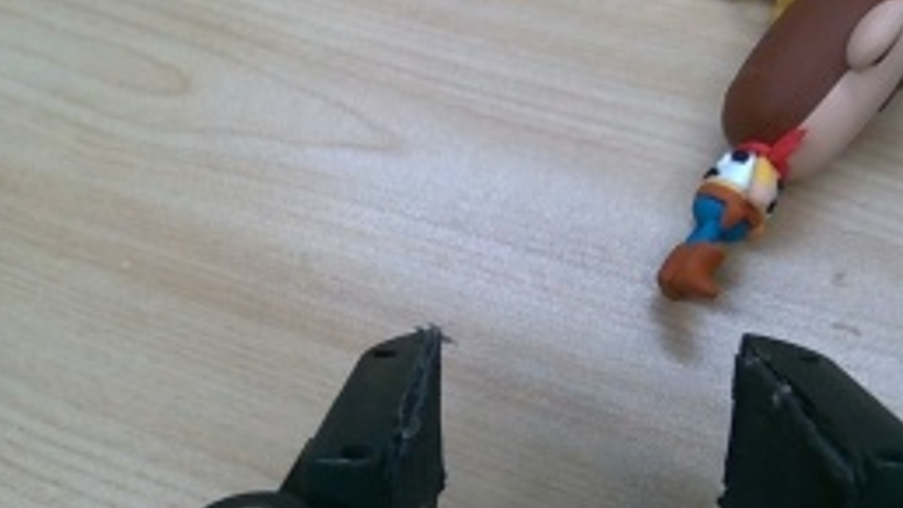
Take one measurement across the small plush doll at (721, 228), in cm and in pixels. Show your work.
Real size ~ 2.6 cm
Edges: (691, 296), (759, 146)
Size in the image = sqrt((759 - 691)**2 + (296 - 146)**2) = 165 px
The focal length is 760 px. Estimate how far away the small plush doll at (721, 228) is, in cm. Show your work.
Depth = focal length * real size / size in the image = 760 * 2.6 / 165 = 12.0 cm
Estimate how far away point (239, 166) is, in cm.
15.0
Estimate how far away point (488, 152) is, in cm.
14.6
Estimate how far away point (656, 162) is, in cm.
14.2
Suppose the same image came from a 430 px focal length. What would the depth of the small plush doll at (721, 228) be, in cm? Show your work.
Depth = focal length * real size / size in the image = 430 * 2.6 / 165 = 6.8 cm
